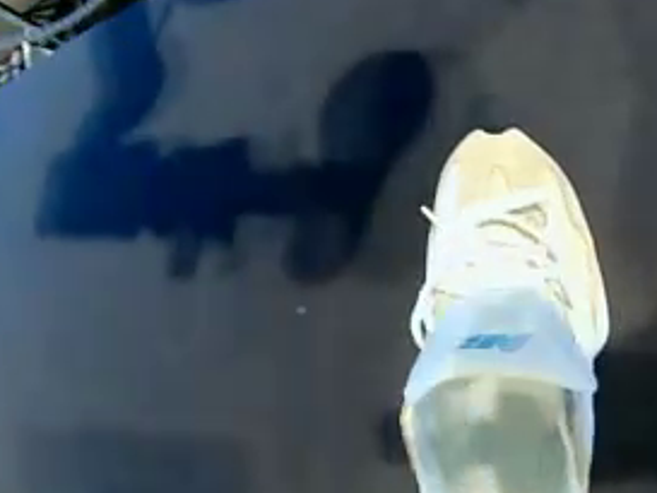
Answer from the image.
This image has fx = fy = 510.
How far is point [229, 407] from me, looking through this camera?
38.7 cm
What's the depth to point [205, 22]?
50.0 cm
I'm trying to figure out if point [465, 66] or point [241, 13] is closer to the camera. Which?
Point [465, 66]
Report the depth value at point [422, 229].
35.4 cm
